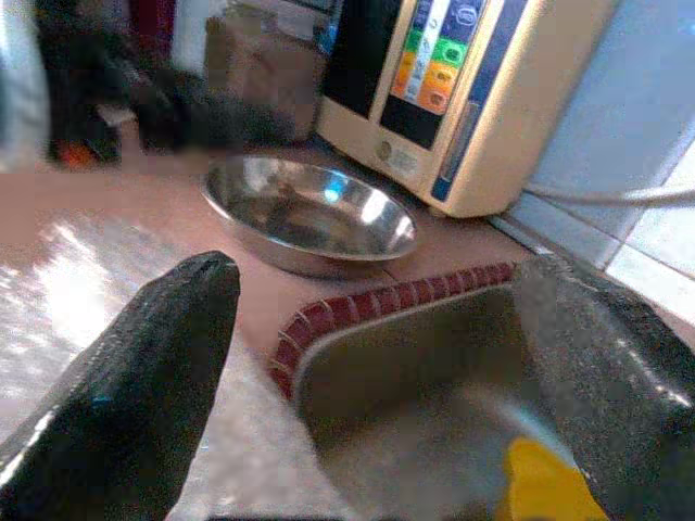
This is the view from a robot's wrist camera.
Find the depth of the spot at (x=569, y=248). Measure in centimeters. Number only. 46.4
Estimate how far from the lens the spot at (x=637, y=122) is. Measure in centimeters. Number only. 41.2
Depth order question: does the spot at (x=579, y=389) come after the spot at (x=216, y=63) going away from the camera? No
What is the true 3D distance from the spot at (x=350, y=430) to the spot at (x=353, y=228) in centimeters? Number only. 16.0
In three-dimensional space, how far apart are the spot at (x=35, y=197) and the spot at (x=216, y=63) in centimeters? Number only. 26.2
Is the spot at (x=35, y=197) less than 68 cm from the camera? Yes
